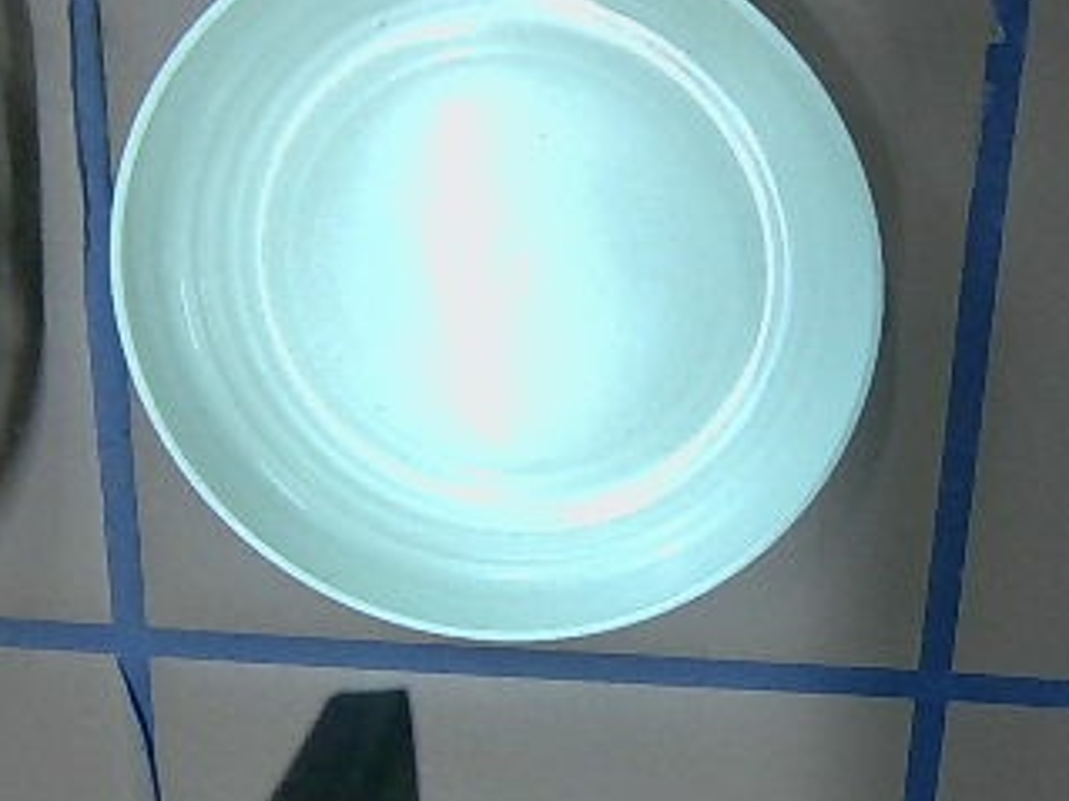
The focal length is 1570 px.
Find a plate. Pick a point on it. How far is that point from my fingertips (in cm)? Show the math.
Where the fingertips would meet: at (882, 724), depth ≈ 15.9 cm
Plate: at (500, 273), depth ≈ 41.7 cm
Forward = object depth − fingertip depth = 41.7 − 15.9 = 25.8 cm
Right of the fingertips ≈ -8.3 cm
Down from the fingertips ≈ -5.7 cm
Straight-line distance = √(forward² + right² + down²) = √(25.8² + (-8.3)² + (-5.7)²) = 27.7 cm
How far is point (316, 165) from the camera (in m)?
0.406
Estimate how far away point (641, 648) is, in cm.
46.2
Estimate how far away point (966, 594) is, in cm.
45.5
